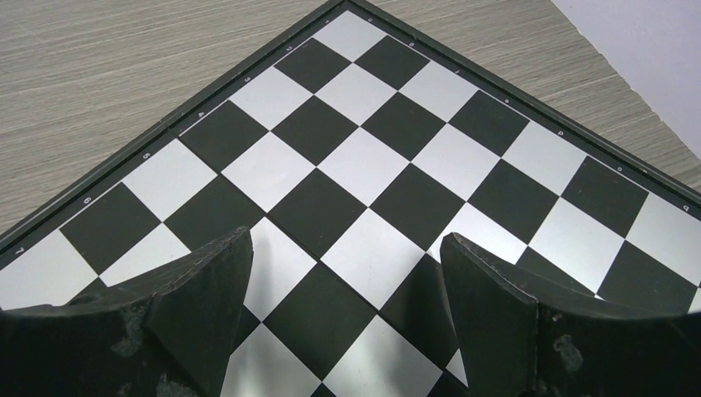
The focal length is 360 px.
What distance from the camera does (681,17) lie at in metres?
0.229

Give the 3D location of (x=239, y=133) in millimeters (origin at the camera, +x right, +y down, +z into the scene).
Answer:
(-63, -37, 200)

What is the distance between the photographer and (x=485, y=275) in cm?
9.9

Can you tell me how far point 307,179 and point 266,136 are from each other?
0.120 feet

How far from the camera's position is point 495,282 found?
0.093 metres

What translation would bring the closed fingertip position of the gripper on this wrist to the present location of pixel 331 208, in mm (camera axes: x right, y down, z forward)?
(-8, -13, 31)

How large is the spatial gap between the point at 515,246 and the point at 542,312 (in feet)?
0.362

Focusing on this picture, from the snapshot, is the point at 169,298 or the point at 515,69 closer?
the point at 169,298

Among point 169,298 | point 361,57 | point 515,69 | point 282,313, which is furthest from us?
point 515,69

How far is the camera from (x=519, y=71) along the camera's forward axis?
0.255 metres

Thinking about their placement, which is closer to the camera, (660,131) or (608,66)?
(660,131)

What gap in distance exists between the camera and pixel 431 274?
16.7cm

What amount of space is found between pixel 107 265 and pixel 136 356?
0.118 m

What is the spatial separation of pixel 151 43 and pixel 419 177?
222 millimetres

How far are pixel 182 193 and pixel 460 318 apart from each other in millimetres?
145

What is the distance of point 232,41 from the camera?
0.263 metres

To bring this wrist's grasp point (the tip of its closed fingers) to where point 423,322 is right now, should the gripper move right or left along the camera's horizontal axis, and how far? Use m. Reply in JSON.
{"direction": "right", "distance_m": 0.034}

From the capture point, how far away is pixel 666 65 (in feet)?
0.792

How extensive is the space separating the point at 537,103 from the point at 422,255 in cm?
12.4

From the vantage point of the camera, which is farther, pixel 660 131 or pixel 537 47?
pixel 537 47

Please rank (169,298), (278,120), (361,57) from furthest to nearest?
(361,57)
(278,120)
(169,298)

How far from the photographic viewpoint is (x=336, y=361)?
0.488 ft

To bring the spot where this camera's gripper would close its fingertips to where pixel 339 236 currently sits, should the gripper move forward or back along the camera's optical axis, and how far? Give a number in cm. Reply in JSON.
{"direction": "forward", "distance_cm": 2.4}

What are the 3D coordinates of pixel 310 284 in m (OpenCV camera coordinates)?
(-0.019, 0.039, 0.163)

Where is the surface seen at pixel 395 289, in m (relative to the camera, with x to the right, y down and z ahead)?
(0.020, 0.041, 0.163)

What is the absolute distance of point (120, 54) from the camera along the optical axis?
254mm

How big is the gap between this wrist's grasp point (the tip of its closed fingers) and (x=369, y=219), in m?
0.032
